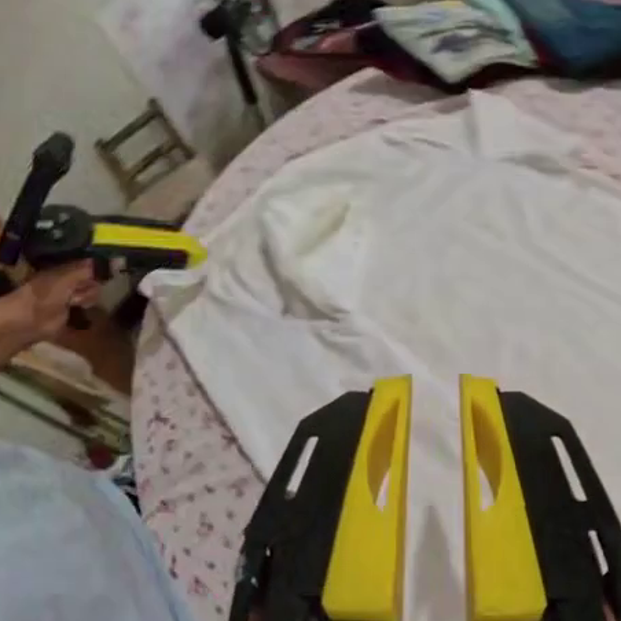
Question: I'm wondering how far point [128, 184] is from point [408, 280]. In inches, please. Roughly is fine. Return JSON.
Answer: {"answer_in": 67}

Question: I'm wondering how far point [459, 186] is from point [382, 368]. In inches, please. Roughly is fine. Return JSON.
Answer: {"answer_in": 9}

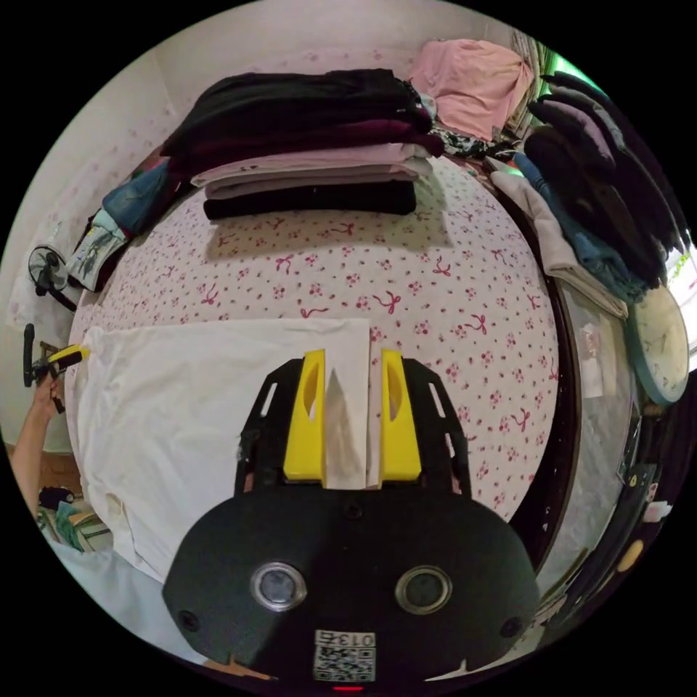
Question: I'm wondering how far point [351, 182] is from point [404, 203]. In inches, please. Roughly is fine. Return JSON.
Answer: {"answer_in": 3}

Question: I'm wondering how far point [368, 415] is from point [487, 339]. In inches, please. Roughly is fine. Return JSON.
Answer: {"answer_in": 6}

